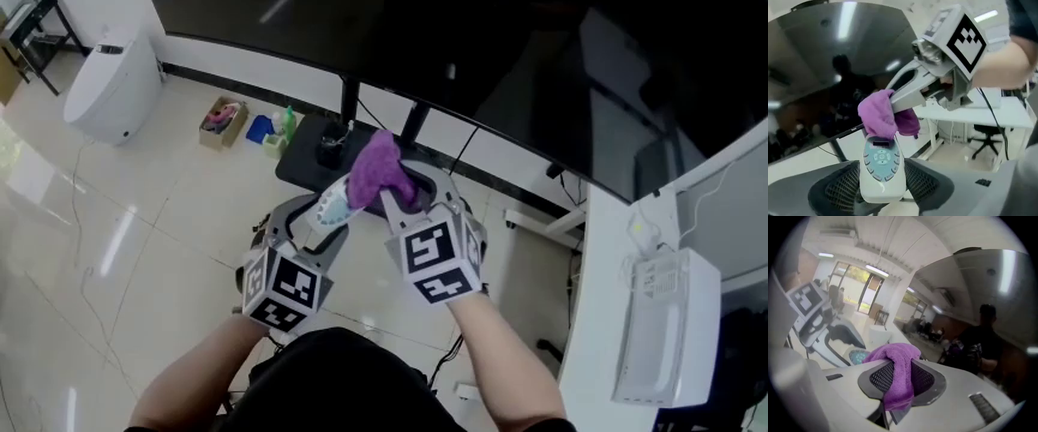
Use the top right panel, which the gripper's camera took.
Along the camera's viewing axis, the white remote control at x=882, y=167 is 76 mm out.
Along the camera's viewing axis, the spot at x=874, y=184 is 64 mm out.
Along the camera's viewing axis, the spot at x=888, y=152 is 90 mm out.
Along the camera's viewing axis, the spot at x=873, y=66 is 383 mm out.
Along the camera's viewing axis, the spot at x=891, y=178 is 72 mm out.
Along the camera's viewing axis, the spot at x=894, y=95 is 146 mm out.
